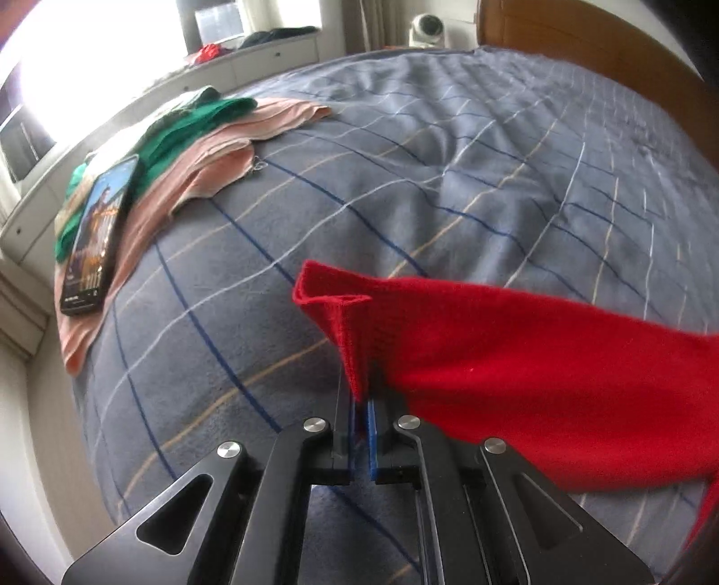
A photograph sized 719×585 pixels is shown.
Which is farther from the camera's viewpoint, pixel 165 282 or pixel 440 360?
pixel 165 282

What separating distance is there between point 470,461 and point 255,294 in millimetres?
114

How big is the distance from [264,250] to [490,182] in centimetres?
16.6

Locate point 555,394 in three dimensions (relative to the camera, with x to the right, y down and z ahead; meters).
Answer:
(0.084, 0.040, 0.091)

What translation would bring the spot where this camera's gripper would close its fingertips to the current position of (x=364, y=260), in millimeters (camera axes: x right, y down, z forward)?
(4, -54, 7)

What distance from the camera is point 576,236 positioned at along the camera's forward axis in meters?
0.149

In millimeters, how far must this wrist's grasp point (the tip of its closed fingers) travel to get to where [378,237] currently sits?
69

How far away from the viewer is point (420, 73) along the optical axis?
34.0cm

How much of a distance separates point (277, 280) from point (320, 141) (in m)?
0.150

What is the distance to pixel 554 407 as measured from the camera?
0.292ft

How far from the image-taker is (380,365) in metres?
0.109

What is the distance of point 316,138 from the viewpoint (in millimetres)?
216

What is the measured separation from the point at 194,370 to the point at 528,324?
15.2 cm

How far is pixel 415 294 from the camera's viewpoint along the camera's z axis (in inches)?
4.47

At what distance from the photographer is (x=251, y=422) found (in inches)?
3.82

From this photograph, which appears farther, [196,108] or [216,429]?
[196,108]

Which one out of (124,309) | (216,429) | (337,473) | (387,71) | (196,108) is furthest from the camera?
(387,71)

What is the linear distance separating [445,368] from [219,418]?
0.314ft

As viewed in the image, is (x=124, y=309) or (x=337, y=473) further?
(x=124, y=309)

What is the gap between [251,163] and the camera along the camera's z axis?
0.620ft

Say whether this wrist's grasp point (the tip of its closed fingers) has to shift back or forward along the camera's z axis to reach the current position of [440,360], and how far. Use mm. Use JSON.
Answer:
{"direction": "back", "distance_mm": 22}

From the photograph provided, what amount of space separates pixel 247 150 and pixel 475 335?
0.213m

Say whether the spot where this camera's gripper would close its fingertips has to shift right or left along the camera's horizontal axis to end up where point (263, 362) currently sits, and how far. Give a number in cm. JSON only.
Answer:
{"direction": "left", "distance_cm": 4.0}

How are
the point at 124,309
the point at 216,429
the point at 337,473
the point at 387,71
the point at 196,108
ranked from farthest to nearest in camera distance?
the point at 387,71, the point at 196,108, the point at 124,309, the point at 216,429, the point at 337,473

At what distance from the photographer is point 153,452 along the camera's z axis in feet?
0.288

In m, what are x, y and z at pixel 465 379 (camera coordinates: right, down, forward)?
(0.043, 0.032, 0.102)

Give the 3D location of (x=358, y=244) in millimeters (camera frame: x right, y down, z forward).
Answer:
(0, -28, 142)
